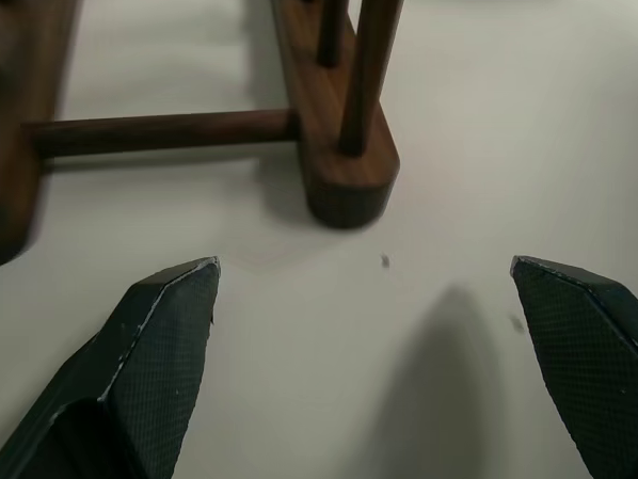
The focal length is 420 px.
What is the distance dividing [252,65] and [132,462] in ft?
0.448

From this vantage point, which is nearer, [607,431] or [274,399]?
[607,431]

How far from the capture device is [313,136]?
0.113 m

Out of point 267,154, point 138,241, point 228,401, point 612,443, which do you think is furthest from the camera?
point 267,154

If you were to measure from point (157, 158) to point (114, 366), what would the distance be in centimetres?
8.2

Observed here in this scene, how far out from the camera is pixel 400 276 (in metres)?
0.114

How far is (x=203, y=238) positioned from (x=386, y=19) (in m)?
0.070

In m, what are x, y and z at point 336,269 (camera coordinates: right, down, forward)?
(0.005, 0.008, 0.113)

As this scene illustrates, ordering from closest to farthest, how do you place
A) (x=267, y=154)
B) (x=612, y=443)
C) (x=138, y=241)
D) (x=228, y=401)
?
1. (x=612, y=443)
2. (x=228, y=401)
3. (x=138, y=241)
4. (x=267, y=154)

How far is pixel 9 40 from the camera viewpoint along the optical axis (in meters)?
0.127

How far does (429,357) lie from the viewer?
10.2 cm

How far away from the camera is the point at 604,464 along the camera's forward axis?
0.216 feet

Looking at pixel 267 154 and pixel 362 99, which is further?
pixel 267 154

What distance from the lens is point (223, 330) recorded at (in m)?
0.100

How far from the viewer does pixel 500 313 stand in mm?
110

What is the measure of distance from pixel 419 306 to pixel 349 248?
0.025 m

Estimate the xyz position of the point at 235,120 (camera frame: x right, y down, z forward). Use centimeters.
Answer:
(-2.4, -3.5, 12.3)

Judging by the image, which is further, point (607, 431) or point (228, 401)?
point (228, 401)

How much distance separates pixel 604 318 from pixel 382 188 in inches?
2.27

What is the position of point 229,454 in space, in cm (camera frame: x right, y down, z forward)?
(-1.8, 4.3, 8.4)

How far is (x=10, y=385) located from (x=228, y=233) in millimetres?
58

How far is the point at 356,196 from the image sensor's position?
109 mm

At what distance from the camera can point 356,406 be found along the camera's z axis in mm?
94
